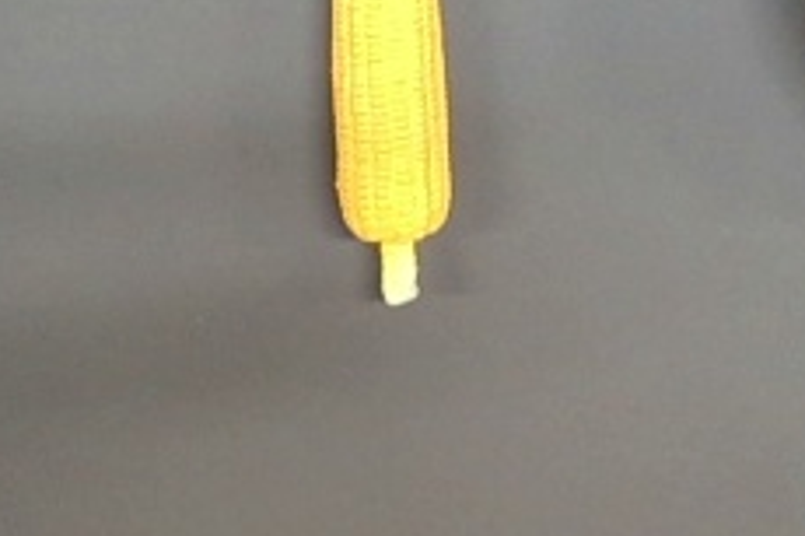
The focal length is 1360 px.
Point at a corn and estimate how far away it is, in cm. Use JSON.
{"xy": [390, 78], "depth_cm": 57.4}
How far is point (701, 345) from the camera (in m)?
0.626
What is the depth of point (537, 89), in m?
0.613
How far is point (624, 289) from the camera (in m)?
0.623
